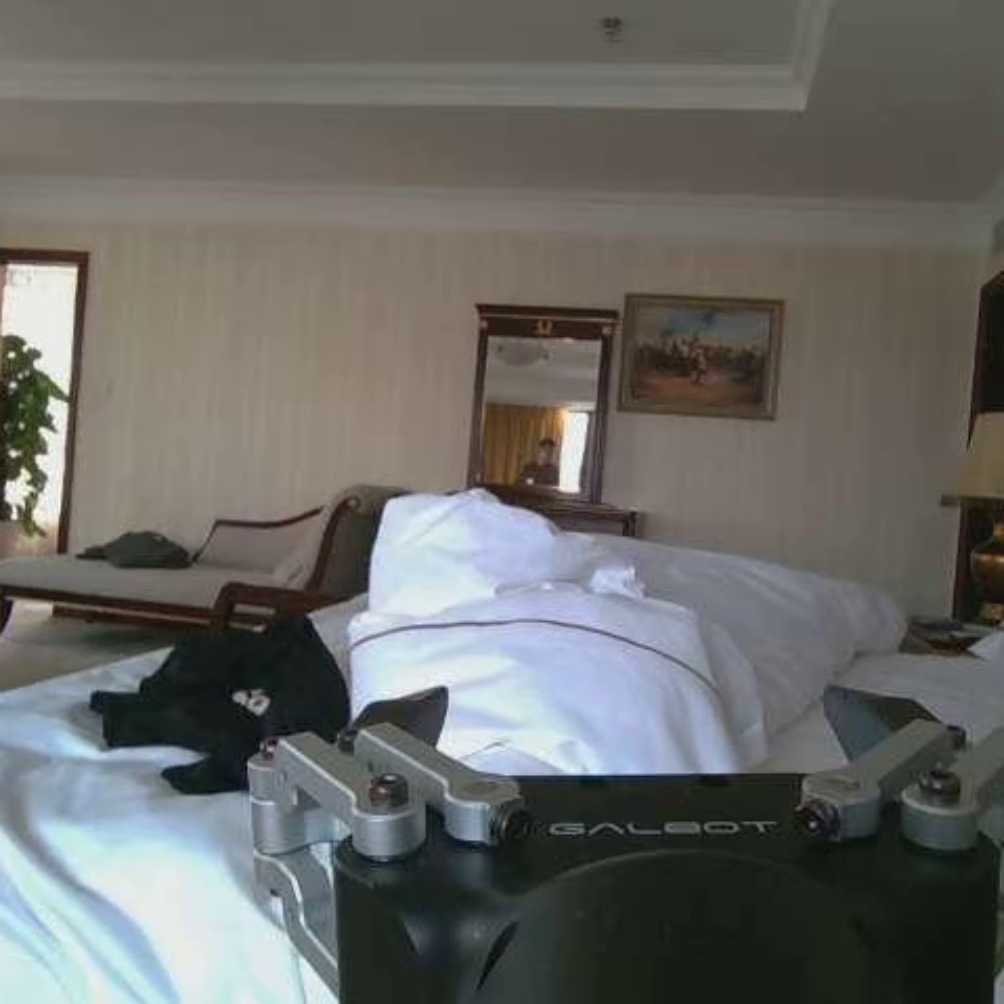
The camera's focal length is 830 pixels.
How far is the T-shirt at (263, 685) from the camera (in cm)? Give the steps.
Actual size ~ 23.3 cm
Opposite edges: (155, 747), (328, 649)
Apparent size = sqrt((328 - 155)**2 + (747 - 649)**2) = 199 px
Depth = focal length * actual size / apparent size = 830 * 23.3 / 199 = 97.2 cm
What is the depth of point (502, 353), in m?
4.22
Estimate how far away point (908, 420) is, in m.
4.00
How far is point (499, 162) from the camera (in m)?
3.86
